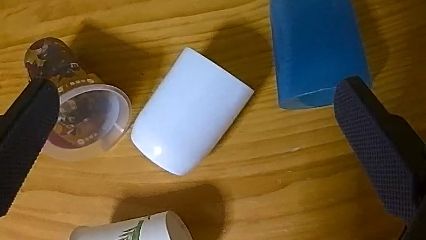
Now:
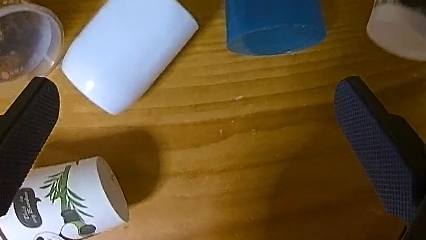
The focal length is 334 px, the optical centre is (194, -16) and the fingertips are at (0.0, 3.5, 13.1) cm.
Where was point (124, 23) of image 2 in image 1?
[183, 94]
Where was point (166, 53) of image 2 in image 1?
[224, 117]
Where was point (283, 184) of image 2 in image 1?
[337, 225]
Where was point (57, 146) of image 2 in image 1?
[130, 201]
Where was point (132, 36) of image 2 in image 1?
[190, 104]
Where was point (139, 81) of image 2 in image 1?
[201, 143]
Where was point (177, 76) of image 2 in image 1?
[237, 133]
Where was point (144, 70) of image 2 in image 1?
[205, 133]
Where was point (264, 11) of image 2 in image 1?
[311, 66]
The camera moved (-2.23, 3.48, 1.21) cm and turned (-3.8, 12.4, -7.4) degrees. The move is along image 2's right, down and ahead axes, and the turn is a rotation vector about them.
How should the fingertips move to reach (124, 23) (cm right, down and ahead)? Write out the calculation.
In image 1: (183, 94)
Lens distortion: too large to triangulate
Estimated depth ≈ 21.6 cm
Right of the camera = (x − centre x) × depth ÷ focal length = (124 − 194) × 21.6 ÷ 334 = -4.5 cm
Down from the camera = (y − centre y) × depth ÷ focal length = (23 − (-16)) × 21.6 ÷ 334 = 2.5 cm
Offset = (right, down, depth) − fingertips = (-4.5, 2.5, 21.6) − (0.0, 3.5, 13.1) = (-4.5, -1.0, 8.5) cm
If I closed now, would that point be between the fingertips? no
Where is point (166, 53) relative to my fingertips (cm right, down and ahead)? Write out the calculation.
In image 1: (224, 117)
Lens distortion: too large to triangulate
Estimated depth ≈ 22.4 cm
Right of the camera ≈ -1.9 cm
Down from the camera ≈ 4.8 cm
Offset = (right, down, depth) − fingertips = (-1.9, 4.8, 22.4) − (0.0, 3.5, 13.1) = (-1.9, 1.3, 9.3) cm
If I closed now, would that point be between the fingertips? no
